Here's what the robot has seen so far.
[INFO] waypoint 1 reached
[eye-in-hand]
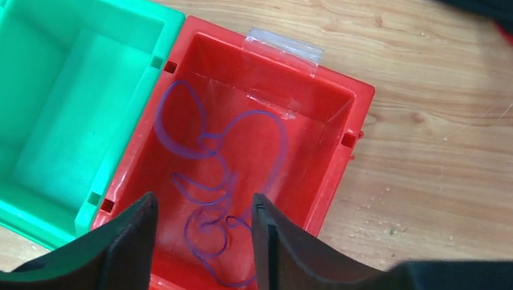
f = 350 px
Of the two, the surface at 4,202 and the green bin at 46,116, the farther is the green bin at 46,116.
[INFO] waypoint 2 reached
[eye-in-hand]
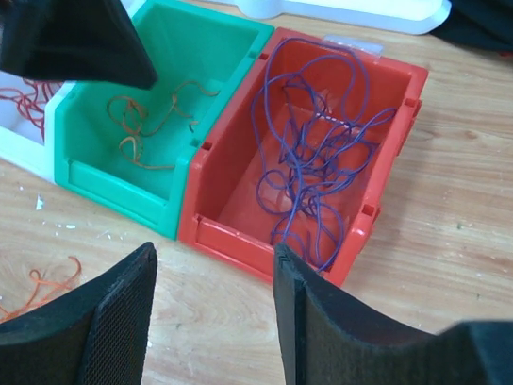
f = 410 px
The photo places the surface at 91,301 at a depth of 0.087 metres.
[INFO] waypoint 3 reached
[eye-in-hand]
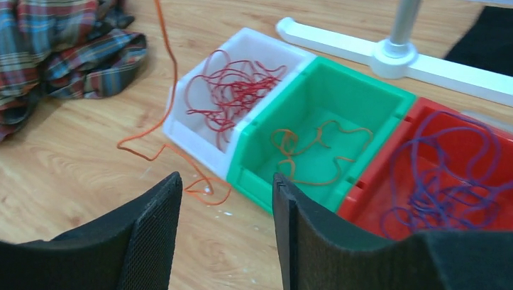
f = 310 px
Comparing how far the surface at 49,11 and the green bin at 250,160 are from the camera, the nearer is the green bin at 250,160.
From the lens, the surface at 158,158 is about 0.412 metres away.
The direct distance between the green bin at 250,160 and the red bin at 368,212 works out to 0.138 metres.
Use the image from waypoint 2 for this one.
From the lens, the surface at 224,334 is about 0.293 metres away.
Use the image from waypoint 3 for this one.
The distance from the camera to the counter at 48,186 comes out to 0.410 metres.
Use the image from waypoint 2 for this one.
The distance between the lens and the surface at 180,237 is 0.294 metres.
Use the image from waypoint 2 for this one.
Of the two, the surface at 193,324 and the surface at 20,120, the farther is the surface at 20,120.
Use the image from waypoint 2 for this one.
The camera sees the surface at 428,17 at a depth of 0.396 metres.
